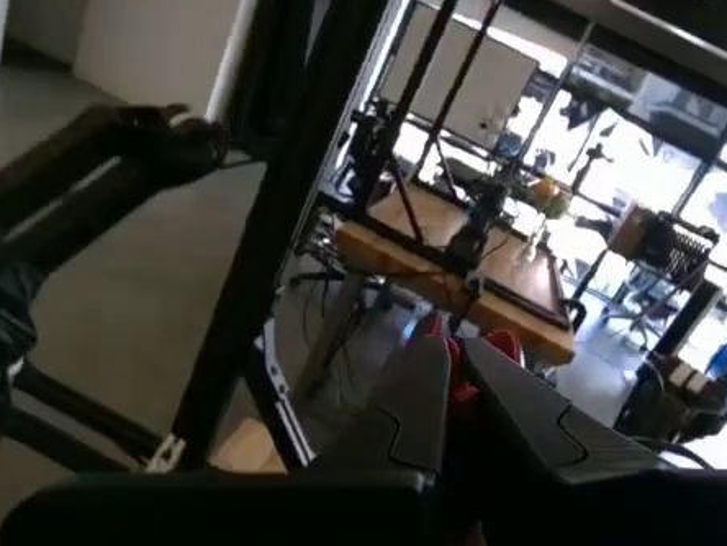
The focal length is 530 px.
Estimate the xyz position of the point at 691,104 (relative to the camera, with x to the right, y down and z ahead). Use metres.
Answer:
(2.606, -1.342, 3.969)

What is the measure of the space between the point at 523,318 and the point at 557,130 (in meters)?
3.34

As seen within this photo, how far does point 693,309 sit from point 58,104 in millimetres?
4568

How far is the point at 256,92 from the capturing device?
13.976ft

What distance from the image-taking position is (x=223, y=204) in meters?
3.64

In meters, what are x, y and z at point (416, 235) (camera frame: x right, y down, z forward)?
(0.169, -0.118, 1.657)

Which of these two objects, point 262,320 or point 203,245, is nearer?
point 262,320

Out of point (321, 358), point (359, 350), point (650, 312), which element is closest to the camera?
point (321, 358)

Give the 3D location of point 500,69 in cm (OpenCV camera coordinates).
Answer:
(112.9, -167.2, 428.1)

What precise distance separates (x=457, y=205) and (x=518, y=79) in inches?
95.89

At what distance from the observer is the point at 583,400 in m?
2.99

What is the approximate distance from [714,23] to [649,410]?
445.7cm

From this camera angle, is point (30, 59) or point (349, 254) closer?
point (349, 254)

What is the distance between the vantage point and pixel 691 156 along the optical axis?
159.48 inches

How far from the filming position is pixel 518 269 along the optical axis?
1.87m

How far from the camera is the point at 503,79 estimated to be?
168.82 inches

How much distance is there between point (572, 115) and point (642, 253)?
54.68 inches

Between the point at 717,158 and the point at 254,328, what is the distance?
4.67 metres

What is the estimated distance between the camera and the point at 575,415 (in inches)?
2.67

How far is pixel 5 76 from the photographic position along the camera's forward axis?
403.3cm

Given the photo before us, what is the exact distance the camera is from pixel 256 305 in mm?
455

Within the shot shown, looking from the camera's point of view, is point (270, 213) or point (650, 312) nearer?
point (270, 213)

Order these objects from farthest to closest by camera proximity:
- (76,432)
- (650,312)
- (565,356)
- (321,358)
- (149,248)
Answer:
(650,312) → (149,248) → (321,358) → (565,356) → (76,432)
